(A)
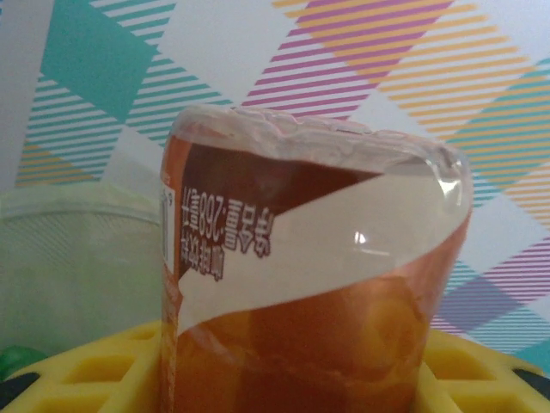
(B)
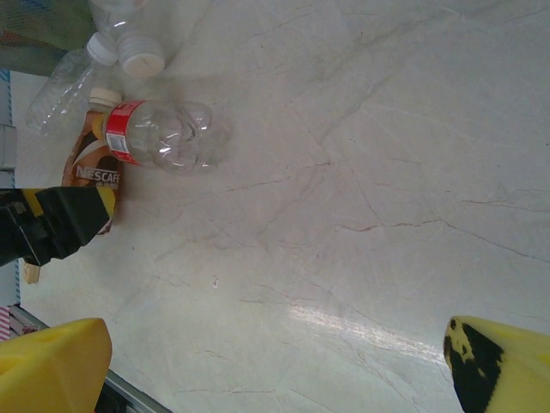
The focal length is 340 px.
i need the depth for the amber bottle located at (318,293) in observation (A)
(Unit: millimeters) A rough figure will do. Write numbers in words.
Fifty millimetres.
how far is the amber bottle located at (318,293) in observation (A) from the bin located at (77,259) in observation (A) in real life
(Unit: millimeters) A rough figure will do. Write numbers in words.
Two hundred forty millimetres.
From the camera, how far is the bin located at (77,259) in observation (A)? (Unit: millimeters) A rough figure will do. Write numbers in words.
Two hundred forty millimetres.
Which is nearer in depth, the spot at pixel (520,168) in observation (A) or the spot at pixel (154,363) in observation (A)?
The spot at pixel (154,363) in observation (A).
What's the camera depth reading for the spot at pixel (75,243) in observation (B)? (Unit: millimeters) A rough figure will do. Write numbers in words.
Three hundred ten millimetres.
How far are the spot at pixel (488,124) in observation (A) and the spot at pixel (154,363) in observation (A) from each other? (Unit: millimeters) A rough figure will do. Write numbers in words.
Three hundred thirty-eight millimetres.
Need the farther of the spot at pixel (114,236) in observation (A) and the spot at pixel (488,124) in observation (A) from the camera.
The spot at pixel (488,124) in observation (A).
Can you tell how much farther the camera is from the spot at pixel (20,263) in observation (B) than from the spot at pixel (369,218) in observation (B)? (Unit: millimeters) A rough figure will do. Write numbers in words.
Three hundred seventy-eight millimetres.
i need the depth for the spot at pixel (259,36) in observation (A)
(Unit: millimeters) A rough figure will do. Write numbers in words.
Two hundred seventy-eight millimetres.
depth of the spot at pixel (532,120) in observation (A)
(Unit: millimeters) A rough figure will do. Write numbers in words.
Two hundred ninety-five millimetres.
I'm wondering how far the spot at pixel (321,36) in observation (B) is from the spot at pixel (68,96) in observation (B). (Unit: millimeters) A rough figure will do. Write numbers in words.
Three hundred twenty-five millimetres.
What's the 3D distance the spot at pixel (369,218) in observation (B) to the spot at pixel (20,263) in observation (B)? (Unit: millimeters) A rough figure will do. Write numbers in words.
Six hundred fifty-two millimetres.
